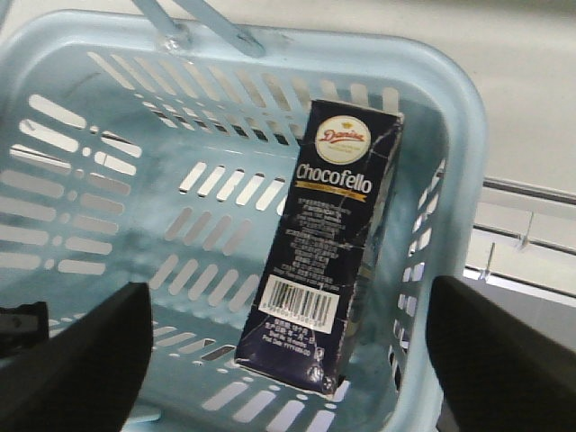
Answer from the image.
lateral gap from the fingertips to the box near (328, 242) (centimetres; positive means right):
1.7
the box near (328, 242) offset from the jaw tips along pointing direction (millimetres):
57
